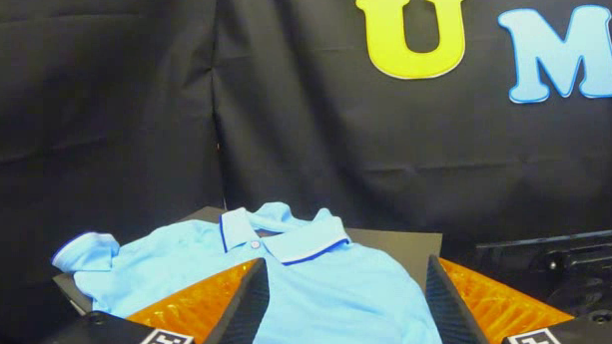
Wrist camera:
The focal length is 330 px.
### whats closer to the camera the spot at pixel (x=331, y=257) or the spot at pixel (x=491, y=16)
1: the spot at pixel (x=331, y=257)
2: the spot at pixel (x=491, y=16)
1: the spot at pixel (x=331, y=257)

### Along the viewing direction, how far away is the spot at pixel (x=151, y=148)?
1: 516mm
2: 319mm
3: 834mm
3: 834mm

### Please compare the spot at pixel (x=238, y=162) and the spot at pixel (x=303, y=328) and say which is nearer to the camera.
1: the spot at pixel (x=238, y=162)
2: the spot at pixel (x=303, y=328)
2: the spot at pixel (x=303, y=328)

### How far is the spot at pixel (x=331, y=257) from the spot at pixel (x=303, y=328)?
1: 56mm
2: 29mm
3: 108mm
3: 108mm

